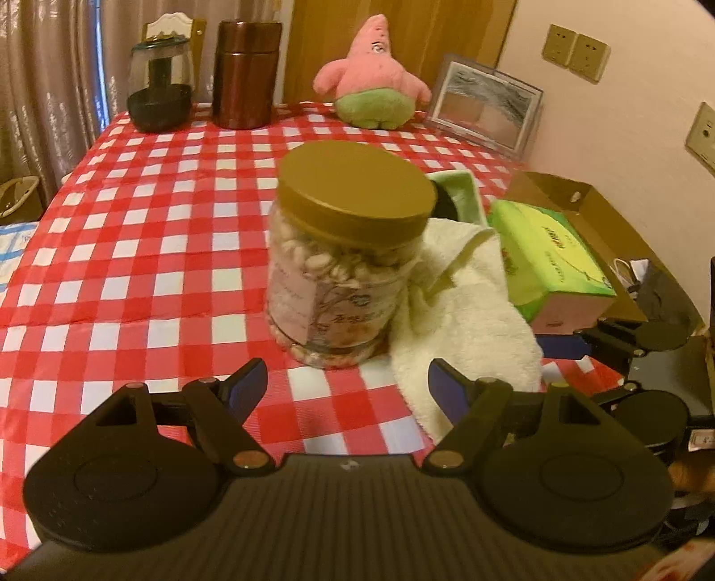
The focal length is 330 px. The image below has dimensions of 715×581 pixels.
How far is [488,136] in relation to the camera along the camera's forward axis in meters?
0.590

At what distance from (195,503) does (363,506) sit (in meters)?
0.030

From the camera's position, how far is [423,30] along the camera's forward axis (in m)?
0.551

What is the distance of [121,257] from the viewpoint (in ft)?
0.893

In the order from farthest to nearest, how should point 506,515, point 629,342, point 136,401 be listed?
point 629,342
point 136,401
point 506,515

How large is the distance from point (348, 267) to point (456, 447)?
0.409ft

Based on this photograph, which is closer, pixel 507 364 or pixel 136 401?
pixel 136 401

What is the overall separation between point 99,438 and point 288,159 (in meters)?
0.165

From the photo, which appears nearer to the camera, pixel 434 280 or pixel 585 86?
pixel 434 280

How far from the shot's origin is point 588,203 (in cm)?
48.2

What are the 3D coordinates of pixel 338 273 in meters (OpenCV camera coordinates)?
(-0.005, -0.005, 0.178)

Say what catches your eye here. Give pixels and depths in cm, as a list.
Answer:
- nut jar (344, 268): 17.8 cm

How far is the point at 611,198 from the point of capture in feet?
1.423

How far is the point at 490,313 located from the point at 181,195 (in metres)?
0.348

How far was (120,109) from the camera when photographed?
1.111m

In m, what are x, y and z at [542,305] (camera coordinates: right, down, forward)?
(0.155, 0.018, 0.233)

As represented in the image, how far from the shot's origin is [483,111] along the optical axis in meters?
0.570

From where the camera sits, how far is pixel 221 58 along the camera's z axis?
41.9cm
